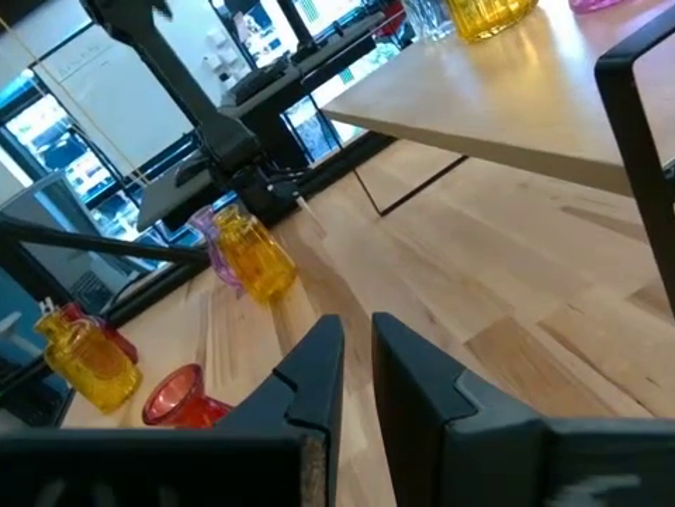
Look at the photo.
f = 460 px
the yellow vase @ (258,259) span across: 5.6 cm.
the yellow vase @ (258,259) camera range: 52.3 cm.
